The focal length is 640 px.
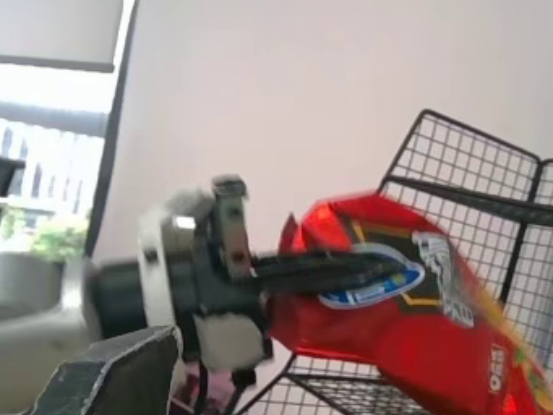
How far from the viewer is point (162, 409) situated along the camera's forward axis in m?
0.093

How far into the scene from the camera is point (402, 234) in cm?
29.8

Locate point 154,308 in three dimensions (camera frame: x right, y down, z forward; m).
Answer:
(-0.048, 0.041, 0.259)

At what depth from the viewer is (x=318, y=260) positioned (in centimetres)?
27.7

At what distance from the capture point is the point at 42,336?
26.1 cm

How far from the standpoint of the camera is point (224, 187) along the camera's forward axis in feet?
0.898

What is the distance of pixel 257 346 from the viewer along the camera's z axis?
27.2 centimetres

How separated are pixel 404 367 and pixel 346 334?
29 mm

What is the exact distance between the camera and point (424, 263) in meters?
0.290

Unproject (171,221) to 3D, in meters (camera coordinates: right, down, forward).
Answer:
(-0.042, 0.006, 0.266)

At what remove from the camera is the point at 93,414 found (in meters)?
0.069

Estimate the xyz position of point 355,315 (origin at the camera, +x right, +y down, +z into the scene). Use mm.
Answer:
(35, 47, 274)

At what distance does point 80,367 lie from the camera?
7.8cm
